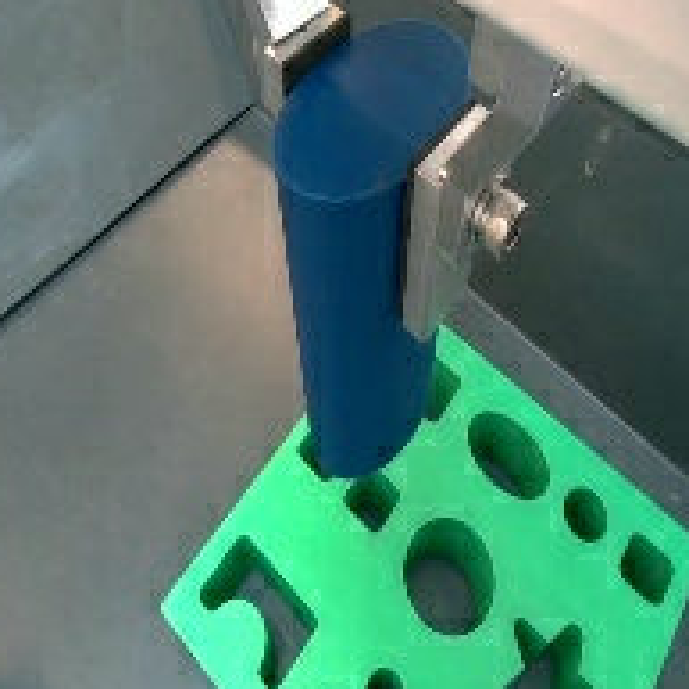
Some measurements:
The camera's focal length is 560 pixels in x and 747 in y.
Depth-wise, the point at (533, 187) exceeds the point at (326, 12) by 27.5 cm.
From the lens, the point at (12, 487) is about 39.8 cm away.
The distance between the lens and the point at (398, 126) is 12.0 cm.
The distance from the camera to the point at (337, 622) is 31.3 cm.
